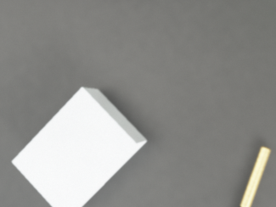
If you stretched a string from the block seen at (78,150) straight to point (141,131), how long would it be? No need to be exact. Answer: 0.04 m
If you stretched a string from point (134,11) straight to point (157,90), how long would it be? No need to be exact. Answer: 0.04 m
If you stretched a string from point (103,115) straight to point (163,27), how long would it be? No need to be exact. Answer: 0.06 m
